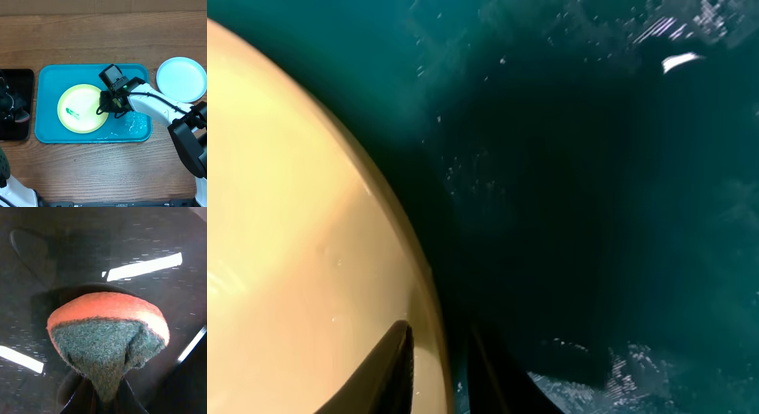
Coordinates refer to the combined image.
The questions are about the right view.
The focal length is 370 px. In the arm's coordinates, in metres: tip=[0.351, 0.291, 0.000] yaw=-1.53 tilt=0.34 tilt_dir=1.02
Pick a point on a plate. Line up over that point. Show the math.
Plate: pixel (248, 230)
Going straight down, the gripper lands at: (438, 342)
Offset right in the picture ≈ -0.057 m
Offset up in the picture ≈ 0.024 m
Picture right, in the arm's axes = (cos(yaw), sin(yaw)) = (cos(-1.53), sin(-1.53)) = (0.041, -0.999)
Picture up, in the arm's axes = (-sin(yaw), cos(yaw)) = (0.999, 0.041)
Move = offset right * picture right + offset up * picture up = -0.057 * (0.041, -0.999) + 0.024 * (0.999, 0.041) = (0.022, 0.058) m
Goal = tip + move = (0.351, 0.291) + (0.022, 0.058) = (0.373, 0.349) m
Length of the move = sqrt(0.022^2 + 0.058^2) = 0.062 m
Lined up before the move (within 0.02 m)? 0.062 >= 0.02, so no
